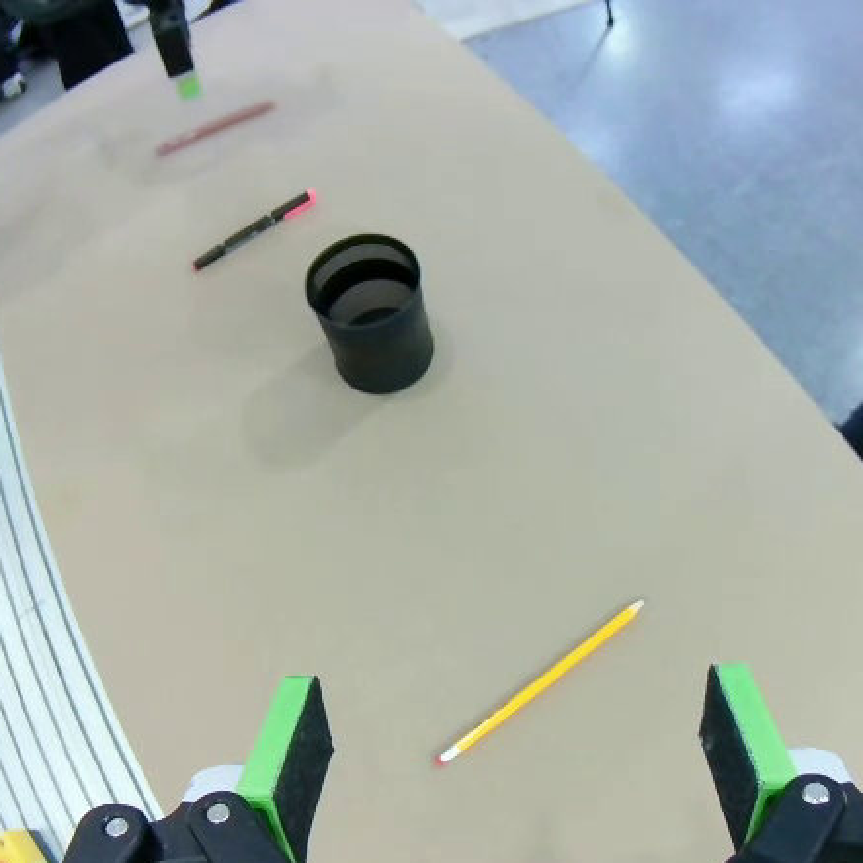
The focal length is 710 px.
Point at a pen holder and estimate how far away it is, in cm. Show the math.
Location: (362, 284)
Edge pixels: (324, 330), (421, 298)
Span in the image = √((421 − 324)² + (330 − 298)²) = 102 px
Physical span ≈ 7.0 cm
Distance = focal length × physical span ÷ span in the image = 710 × 7.0 ÷ 102 = 48.7 cm
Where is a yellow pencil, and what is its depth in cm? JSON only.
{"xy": [627, 614], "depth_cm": 48.5}
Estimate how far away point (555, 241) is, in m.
0.60
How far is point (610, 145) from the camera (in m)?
1.90
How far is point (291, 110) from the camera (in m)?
0.68
